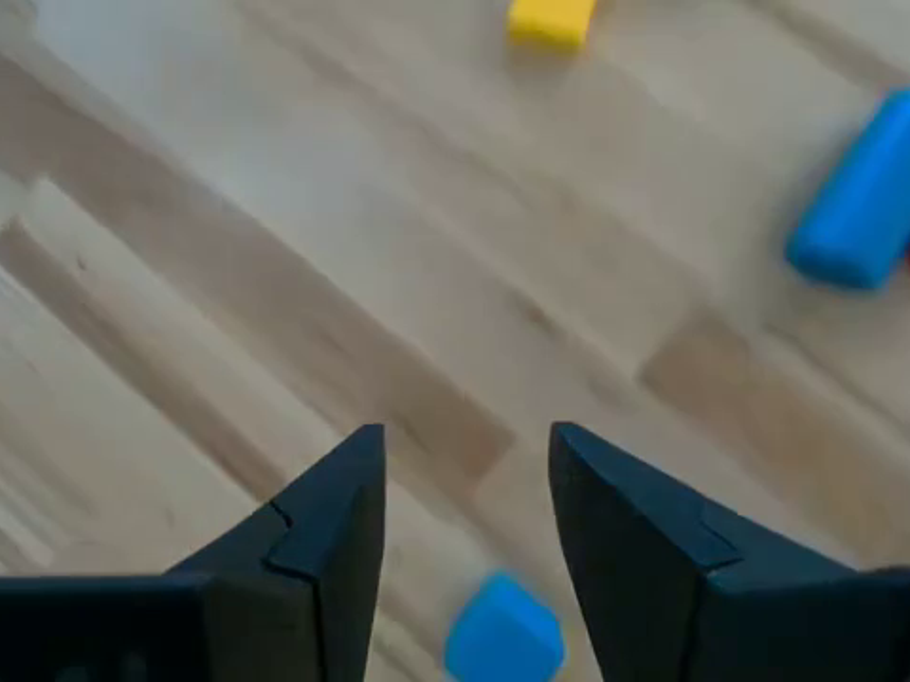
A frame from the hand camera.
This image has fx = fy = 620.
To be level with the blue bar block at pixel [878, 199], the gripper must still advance 10.4 cm.
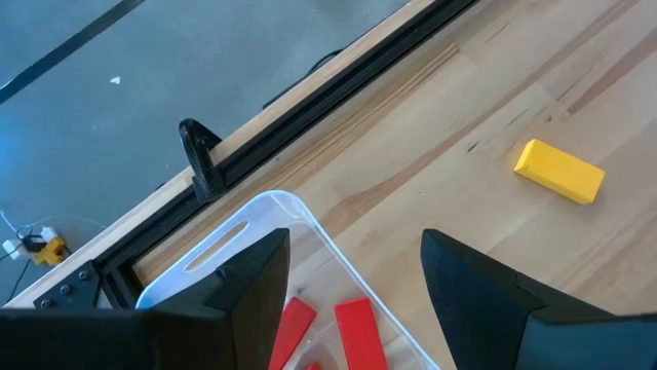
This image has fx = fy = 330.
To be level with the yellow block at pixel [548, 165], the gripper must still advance 16.9 cm.
